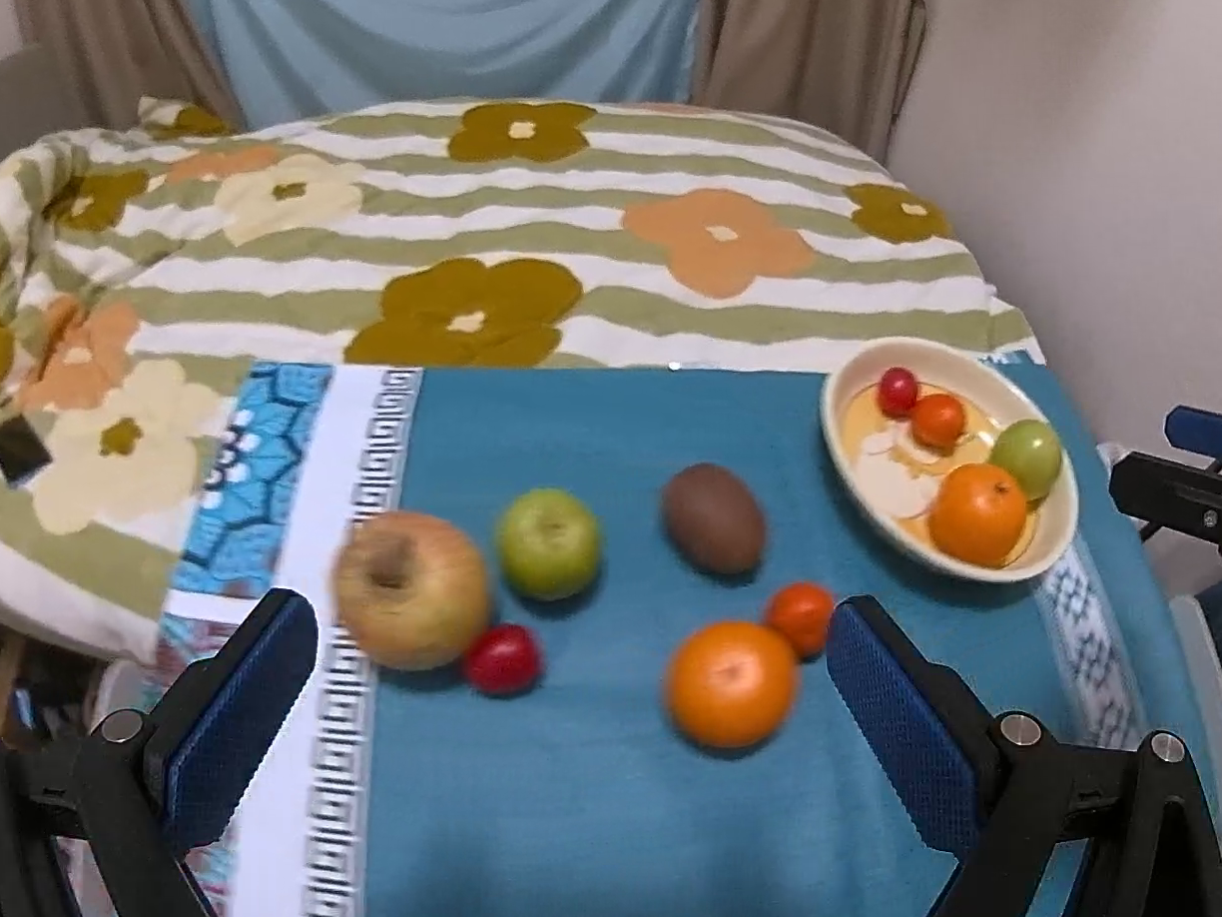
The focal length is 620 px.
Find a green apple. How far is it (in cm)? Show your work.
Pixel: (549, 542)
Opposite edges: (549, 488), (549, 602)
Apparent size = 602 - 488 = 114 px
Real size ≈ 5.4 cm
Depth = focal length × real size / apparent size = 620 × 5.4 / 114 = 29.4 cm
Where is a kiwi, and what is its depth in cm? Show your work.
Pixel: (714, 517)
Opposite edges: (684, 469), (744, 575)
Apparent size = √((744 - 684)² + (575 - 469)²) = 122 px
Real size ≈ 6.4 cm
Depth = focal length × real size / apparent size = 620 × 6.4 / 122 = 32.5 cm
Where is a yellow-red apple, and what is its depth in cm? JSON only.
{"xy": [411, 590], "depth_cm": 24.2}
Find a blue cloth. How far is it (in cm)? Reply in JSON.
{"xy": [579, 860], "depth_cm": 21.7}
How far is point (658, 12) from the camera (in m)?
1.280
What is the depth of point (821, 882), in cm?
20.5
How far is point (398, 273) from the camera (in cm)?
79.6
